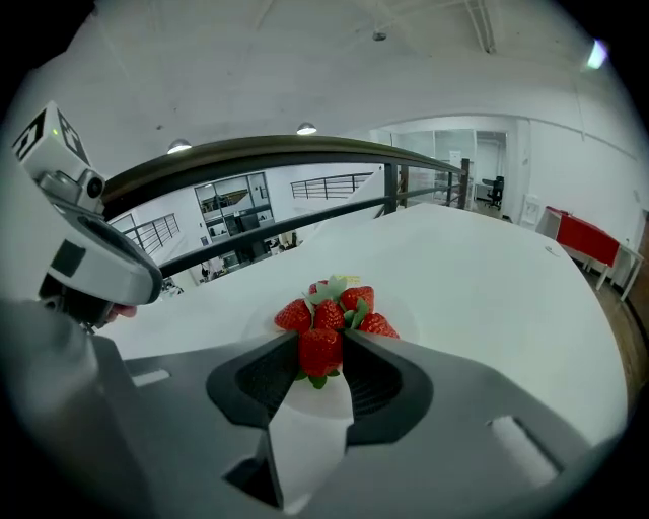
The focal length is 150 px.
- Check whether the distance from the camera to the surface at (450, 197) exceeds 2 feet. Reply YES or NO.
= YES.
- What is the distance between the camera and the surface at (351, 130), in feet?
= 11.6
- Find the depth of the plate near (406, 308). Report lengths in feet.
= 0.5
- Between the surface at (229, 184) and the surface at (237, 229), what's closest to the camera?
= surface at (229, 184)
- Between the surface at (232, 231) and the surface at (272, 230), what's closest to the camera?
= surface at (272, 230)
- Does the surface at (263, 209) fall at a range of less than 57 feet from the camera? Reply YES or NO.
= YES.
